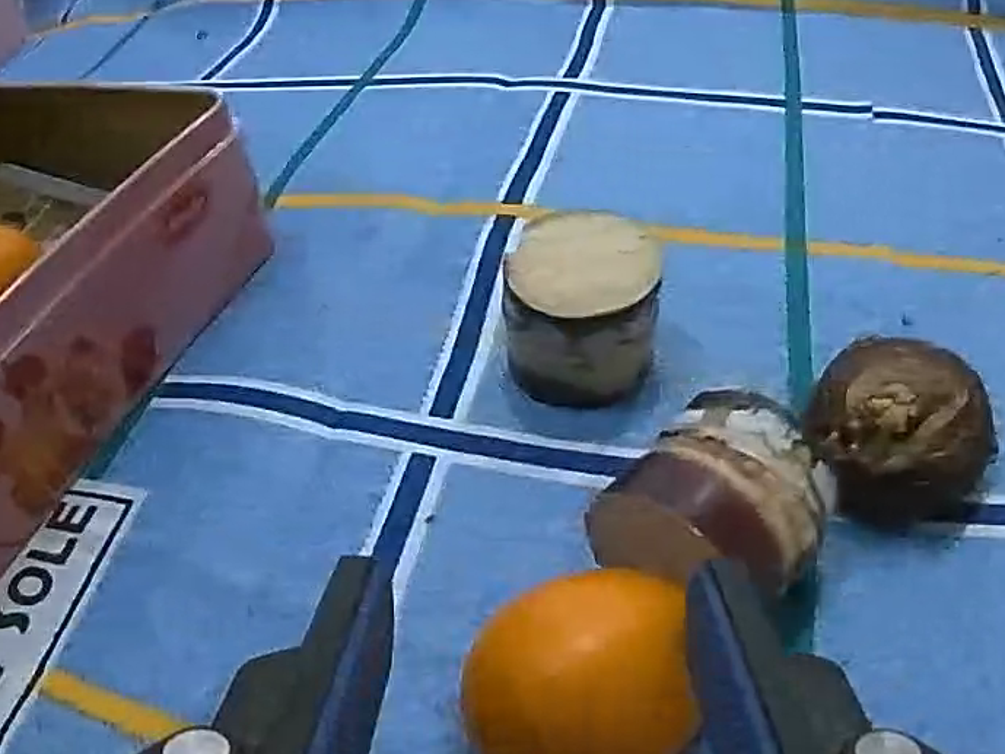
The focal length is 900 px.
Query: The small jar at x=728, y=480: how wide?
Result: approx. 3.1 centimetres
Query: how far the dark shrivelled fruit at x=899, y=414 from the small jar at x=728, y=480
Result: approx. 4.0 centimetres
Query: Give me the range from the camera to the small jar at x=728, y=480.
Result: approx. 13.4 centimetres
